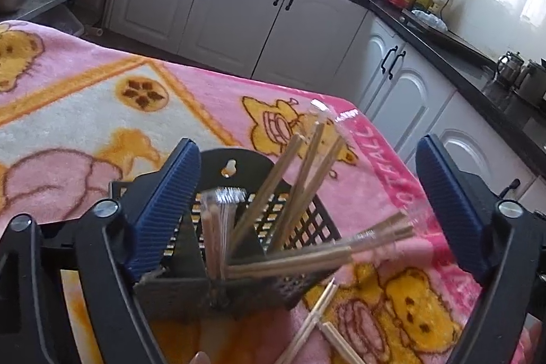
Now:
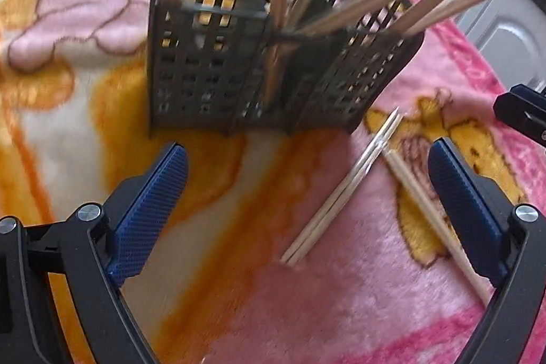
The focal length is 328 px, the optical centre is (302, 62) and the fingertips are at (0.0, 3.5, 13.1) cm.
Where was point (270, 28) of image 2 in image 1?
[210, 283]
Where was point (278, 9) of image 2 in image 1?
[214, 265]
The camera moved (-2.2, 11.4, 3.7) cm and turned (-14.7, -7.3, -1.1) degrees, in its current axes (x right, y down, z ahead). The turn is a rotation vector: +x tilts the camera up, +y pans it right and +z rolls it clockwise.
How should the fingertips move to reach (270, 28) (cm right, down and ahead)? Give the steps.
Match in image 1: (210, 283)
Lens distortion: too large to triangulate
Estimated depth ≈ 17.3 cm
Right of the camera = (x - centre x) × depth / focal length = (270 - 302) × 17.3 / 328 = -1.7 cm
Down from the camera = (y - centre y) × depth / focal length = (28 - 62) × 17.3 / 328 = -1.8 cm
Offset = (right, down, depth) - fingertips = (-1.7, -1.8, 17.3) - (0.0, 3.5, 13.1) = (-1.7, -5.3, 4.2) cm
Is that point where the fingertips would close? no
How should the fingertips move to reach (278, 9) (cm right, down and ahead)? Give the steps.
Match in image 1: (214, 265)
Lens distortion: too large to triangulate
Estimated depth ≈ 17.0 cm
Right of the camera = (x - centre x) × depth / focal length = (278 - 302) × 17.0 / 328 = -1.2 cm
Down from the camera = (y - centre y) × depth / focal length = (9 - 62) × 17.0 / 328 = -2.7 cm
Offset = (right, down, depth) - fingertips = (-1.2, -2.7, 17.0) - (0.0, 3.5, 13.1) = (-1.2, -6.2, 3.9) cm
Is that point where the fingertips would close? no
